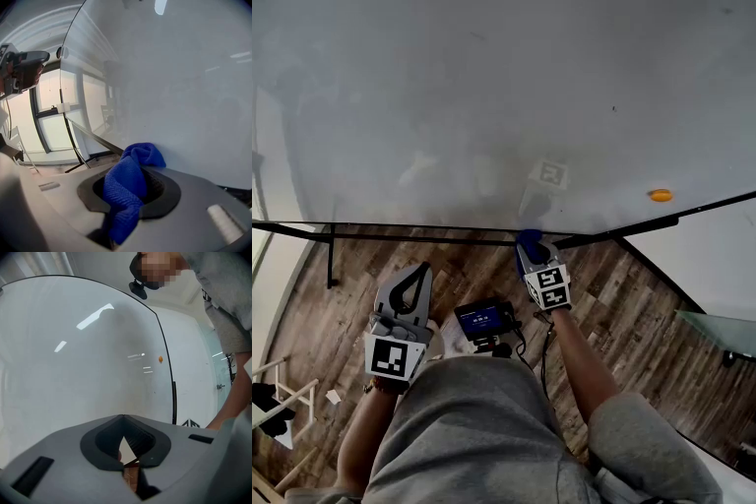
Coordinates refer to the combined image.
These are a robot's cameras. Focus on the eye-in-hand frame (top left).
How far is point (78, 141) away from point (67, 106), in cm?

Around 63.8 cm.

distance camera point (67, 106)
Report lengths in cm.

67.6 cm from the camera.

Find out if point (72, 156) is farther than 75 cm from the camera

yep

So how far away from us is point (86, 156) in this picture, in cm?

Depth: 121.2 cm.

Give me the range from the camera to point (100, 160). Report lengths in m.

Roughly 1.199 m.

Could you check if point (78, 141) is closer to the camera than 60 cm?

nope

